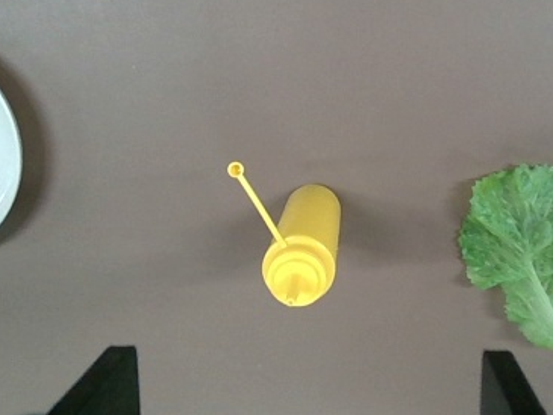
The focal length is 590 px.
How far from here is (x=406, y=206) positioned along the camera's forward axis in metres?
0.507

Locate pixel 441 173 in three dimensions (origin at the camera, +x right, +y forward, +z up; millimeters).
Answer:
(143, 495, 29)

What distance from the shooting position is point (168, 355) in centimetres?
57.6

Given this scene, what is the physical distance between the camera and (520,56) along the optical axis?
1.502 feet

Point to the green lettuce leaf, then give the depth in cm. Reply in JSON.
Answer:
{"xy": [528, 234], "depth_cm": 47.6}

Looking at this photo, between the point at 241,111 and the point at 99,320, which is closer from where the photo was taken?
the point at 241,111

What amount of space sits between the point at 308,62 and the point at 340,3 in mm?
55

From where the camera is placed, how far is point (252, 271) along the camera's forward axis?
1.778ft

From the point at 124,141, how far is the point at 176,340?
0.620ft

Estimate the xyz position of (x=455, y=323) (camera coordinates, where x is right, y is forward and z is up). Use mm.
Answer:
(164, 532, -106)

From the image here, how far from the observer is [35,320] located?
0.583 m

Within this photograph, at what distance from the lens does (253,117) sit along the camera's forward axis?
0.503m

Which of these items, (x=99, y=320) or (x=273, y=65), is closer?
(x=273, y=65)

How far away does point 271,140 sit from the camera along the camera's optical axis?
506mm

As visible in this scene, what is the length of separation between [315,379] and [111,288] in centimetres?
20.5

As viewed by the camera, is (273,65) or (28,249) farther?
(28,249)

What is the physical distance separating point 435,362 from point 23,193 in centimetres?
40.2

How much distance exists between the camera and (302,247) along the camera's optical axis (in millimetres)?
379
